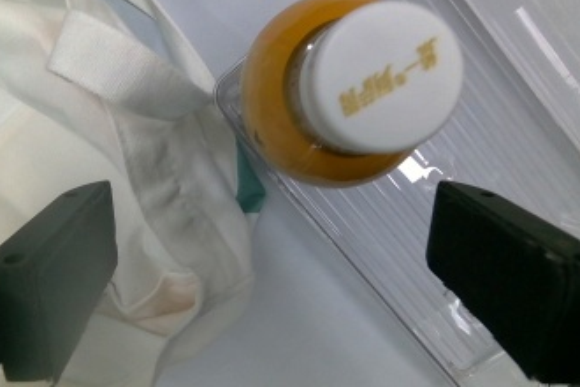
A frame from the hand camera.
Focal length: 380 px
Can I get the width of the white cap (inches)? For the white cap, the width is 1.2 inches.
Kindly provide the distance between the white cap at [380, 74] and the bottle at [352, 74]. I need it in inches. Between the white cap at [380, 74] and the bottle at [352, 74], the distance is 0.2 inches.
